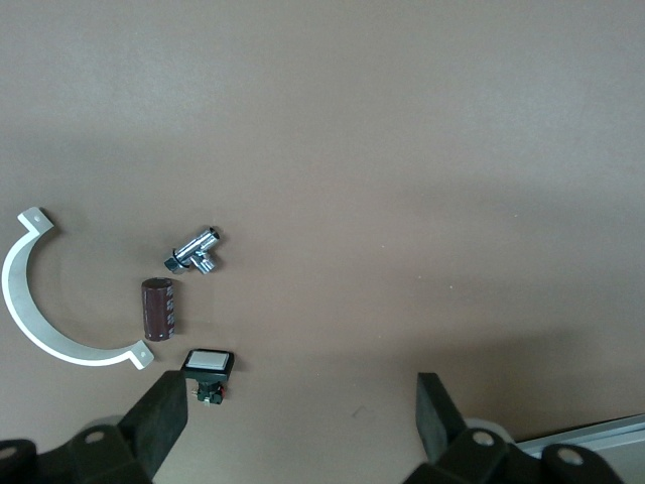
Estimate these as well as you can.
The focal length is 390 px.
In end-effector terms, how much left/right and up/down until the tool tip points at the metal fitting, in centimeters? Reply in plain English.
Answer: That's 12.0 cm to the left and 3.6 cm up.
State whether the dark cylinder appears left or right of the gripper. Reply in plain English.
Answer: The dark cylinder? left.
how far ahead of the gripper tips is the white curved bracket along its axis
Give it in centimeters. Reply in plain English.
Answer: Close to 24.7 cm.
